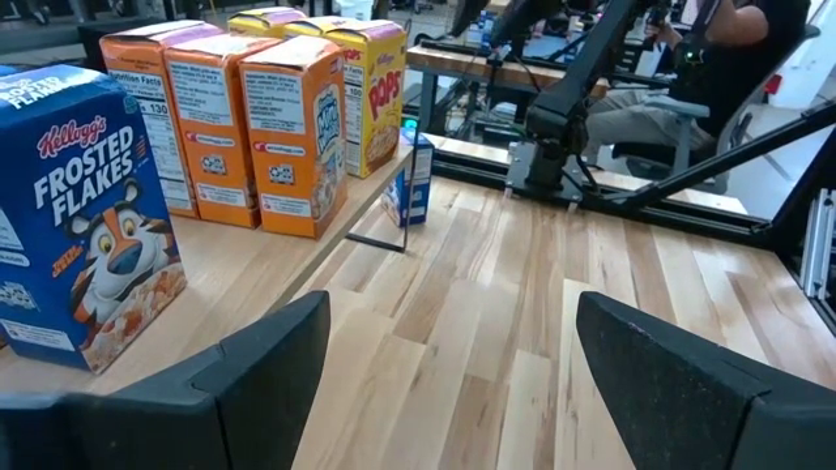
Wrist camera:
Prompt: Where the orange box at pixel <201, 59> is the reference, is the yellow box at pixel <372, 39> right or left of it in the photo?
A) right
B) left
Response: A)

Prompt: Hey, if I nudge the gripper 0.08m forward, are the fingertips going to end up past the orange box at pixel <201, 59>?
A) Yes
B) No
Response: B)

